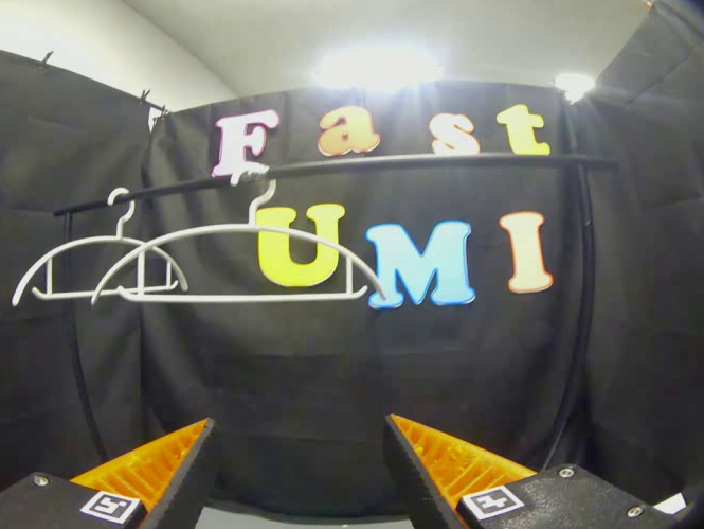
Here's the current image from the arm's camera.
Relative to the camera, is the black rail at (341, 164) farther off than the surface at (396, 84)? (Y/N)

N

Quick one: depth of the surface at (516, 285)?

1032 millimetres.

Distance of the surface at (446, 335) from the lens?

Its depth is about 1036 millimetres.

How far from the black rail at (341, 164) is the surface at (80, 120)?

I'd say 1162 millimetres.

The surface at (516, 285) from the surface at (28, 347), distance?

About 1495 millimetres.

